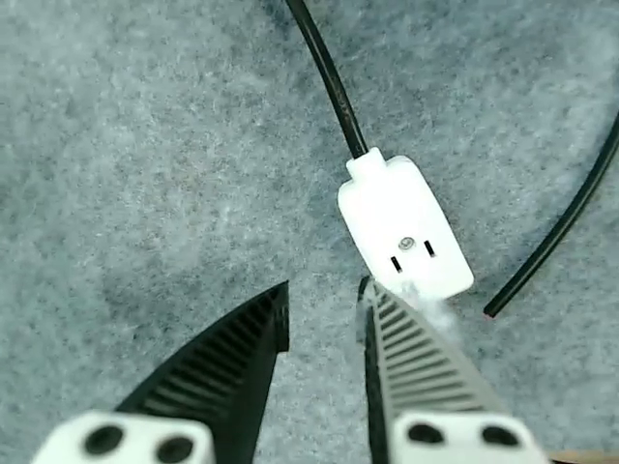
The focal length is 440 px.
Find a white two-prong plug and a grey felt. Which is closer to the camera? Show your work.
White two-prong plug: pixel (394, 217), depth: about 13.5 cm
Grey felt: pixel (172, 157), depth: about 15.6 cm
Comparison: 13.5 < 15.6
Closer: white two-prong plug
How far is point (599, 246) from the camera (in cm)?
15.5
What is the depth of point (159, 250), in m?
0.169
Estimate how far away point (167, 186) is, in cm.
16.0
